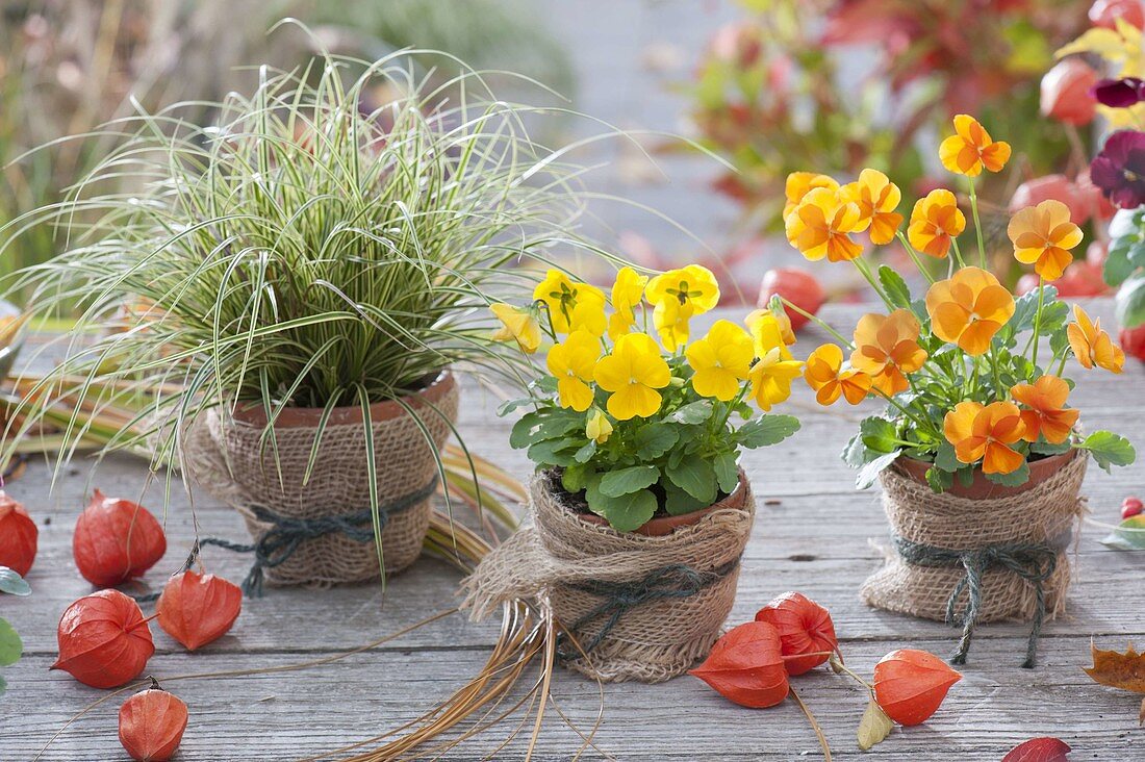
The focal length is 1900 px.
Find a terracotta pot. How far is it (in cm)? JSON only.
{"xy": [348, 411], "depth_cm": 110.4}
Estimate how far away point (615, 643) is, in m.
1.05
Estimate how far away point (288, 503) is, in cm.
112.8
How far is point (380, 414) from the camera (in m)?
1.11
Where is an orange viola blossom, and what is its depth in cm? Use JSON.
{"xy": [986, 434], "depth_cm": 98.4}
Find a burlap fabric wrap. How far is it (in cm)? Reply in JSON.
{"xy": [630, 568], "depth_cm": 101.6}
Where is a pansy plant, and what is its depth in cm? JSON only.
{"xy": [955, 328], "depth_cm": 97.3}
